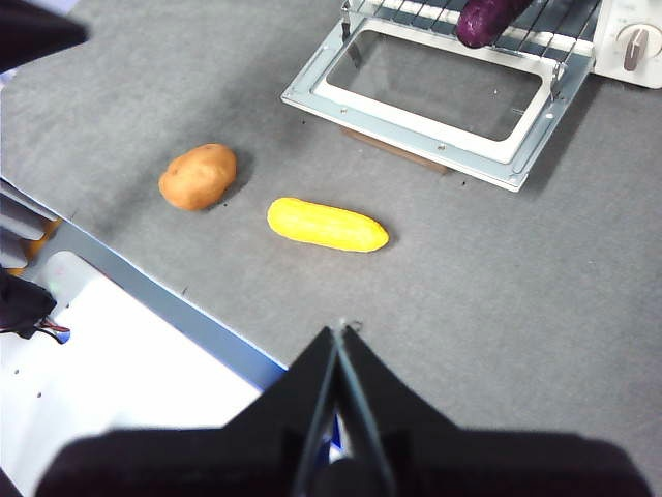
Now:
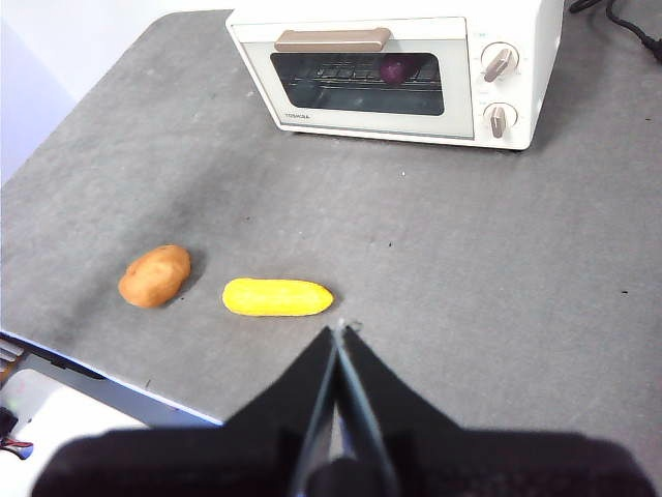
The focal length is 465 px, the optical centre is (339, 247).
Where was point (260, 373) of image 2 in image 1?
[299, 303]
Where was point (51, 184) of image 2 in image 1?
[94, 46]
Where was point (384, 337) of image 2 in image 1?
[439, 291]
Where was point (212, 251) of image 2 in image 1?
[261, 155]
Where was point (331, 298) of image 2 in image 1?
[386, 238]
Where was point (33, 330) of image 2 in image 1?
[73, 212]
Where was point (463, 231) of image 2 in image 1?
[557, 181]
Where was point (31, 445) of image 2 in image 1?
[68, 331]
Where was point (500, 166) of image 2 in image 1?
[621, 103]
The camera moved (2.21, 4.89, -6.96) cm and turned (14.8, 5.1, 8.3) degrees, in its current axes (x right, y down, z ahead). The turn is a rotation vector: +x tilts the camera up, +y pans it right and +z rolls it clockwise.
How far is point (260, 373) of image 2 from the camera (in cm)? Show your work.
Same point in image 1: (299, 303)
Lens distortion: small
Corrected for the turn = (299, 303) rotated by (-14.8, -5.1, -8.3) degrees = (271, 442)
Parallax in y = 442 - 373 = 69 px
Pixels from centre = 442 - 247 = 195 px
Depth = (focal length * move down - pixels from centre * move ahead) / parallax = (465 * 4.89 - 195 * (-6.96)) / 69 = (2273.85 - (-1357.2)) / 69 = 3631.05 / 69 = 52.6 cm
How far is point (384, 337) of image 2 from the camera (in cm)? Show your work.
Same point in image 1: (439, 291)
Lens distortion: small
Corrected for the turn = (439, 291) rotated by (-14.8, -5.1, -8.3) degrees = (415, 403)
Parallax in y = 403 - 337 = 66 px
Pixels from centre = 403 - 247 = 156 px
Depth = (focal length * move down - pixels from centre * move ahead) / parallax = (465 * 4.89 - 156 * (-6.96)) / 66 = (2273.85 - (-1085.76)) / 66 = 3359.61 / 66 = 50.9 cm
